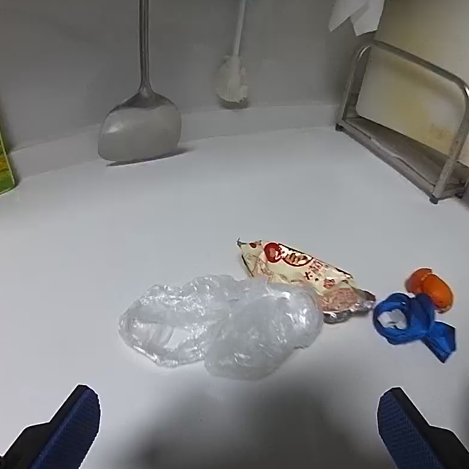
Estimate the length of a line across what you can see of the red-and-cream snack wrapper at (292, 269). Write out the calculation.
Real span ≈ 10.4 cm
Edges: (248, 242), (361, 312)
Span in pixels = √((361 − 248)² + (312 − 242)²) = 133 px
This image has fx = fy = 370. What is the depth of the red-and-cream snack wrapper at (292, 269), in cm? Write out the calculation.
Distance = focal length × real span / span in pixels = 370 × 10.4 / 133 = 28.9 cm
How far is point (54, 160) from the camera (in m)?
0.38
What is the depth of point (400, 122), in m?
0.43
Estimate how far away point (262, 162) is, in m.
0.43
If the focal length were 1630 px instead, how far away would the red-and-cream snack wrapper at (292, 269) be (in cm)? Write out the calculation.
Distance = focal length × real span / span in pixels = 1630 × 10.4 / 133 = 127.5 cm
